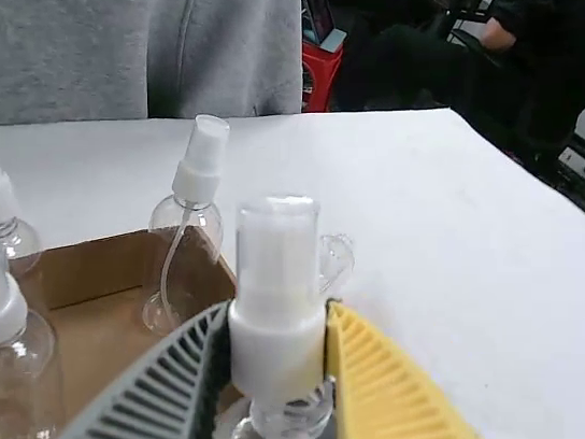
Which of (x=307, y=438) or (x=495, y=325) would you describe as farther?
(x=495, y=325)

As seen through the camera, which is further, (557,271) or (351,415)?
(557,271)

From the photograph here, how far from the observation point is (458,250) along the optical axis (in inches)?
18.09

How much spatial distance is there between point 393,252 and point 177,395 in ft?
1.198

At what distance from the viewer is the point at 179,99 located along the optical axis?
0.537m

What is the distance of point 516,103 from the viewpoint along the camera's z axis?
1420 mm

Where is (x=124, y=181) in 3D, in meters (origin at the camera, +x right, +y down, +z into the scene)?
(-0.150, -0.034, 0.433)

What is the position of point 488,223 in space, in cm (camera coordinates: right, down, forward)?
(20.4, 0.4, 50.6)

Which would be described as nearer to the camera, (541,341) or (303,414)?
(303,414)

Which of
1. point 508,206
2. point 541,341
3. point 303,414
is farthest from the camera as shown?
point 508,206

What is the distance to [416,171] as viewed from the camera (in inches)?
21.58

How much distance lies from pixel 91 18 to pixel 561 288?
48.5cm

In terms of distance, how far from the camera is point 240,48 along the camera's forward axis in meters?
0.520

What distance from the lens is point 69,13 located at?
412 millimetres

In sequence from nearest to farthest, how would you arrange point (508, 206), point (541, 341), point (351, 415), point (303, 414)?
point (351, 415) → point (303, 414) → point (541, 341) → point (508, 206)

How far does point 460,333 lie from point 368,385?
319mm

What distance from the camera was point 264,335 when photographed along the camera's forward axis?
112mm

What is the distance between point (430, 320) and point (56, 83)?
389mm

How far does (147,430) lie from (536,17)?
58.21 inches

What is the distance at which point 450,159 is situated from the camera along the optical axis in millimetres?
587

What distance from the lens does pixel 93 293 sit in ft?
1.117

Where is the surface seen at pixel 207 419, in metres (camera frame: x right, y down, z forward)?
(-0.016, 0.037, 0.091)

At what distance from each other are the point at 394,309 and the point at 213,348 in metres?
0.299
